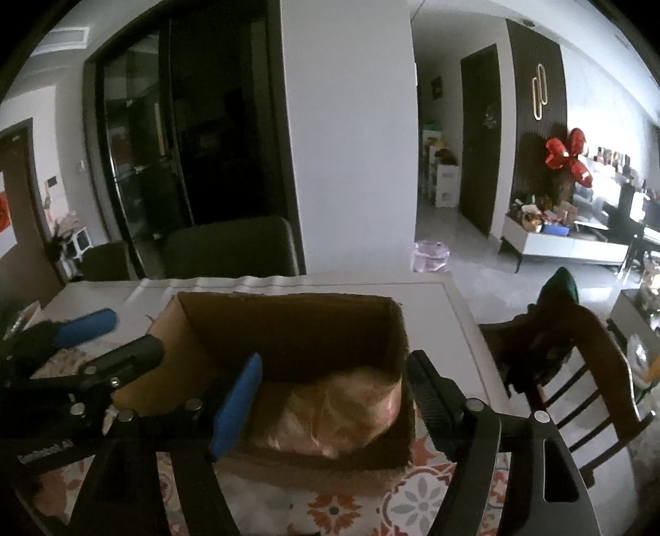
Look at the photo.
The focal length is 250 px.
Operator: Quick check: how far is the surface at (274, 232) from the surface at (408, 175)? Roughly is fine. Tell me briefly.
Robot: I'd say 33 inches.
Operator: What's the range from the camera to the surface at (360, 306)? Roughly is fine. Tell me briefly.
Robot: Close to 9 inches.
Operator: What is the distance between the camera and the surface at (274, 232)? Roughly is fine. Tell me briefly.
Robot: Roughly 22 inches.
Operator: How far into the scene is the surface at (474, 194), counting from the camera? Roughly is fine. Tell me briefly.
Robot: That's 99 inches.
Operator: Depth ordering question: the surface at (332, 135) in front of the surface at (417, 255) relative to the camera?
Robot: yep
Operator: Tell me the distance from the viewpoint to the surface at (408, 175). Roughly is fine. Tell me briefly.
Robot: 44 inches from the camera.
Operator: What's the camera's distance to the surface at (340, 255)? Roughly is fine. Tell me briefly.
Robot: 55 inches from the camera.
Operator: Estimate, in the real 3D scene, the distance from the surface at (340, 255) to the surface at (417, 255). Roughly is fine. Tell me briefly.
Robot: Close to 21 inches.
